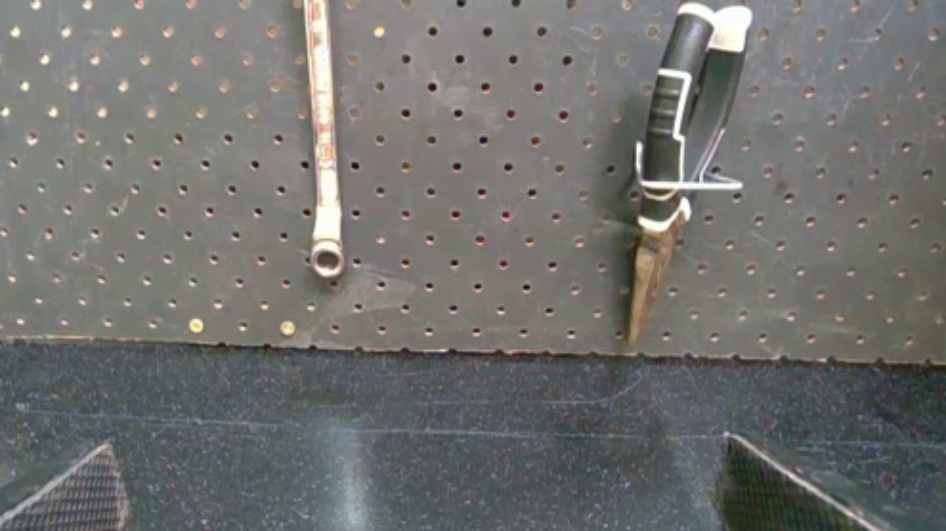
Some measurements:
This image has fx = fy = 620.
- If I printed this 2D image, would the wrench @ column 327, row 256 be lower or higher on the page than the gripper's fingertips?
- higher
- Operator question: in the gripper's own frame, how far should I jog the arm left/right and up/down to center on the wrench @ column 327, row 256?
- left 5.7 cm / down 8.0 cm
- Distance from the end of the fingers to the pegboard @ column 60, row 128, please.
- 30.5 cm
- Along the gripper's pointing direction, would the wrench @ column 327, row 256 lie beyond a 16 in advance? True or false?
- false
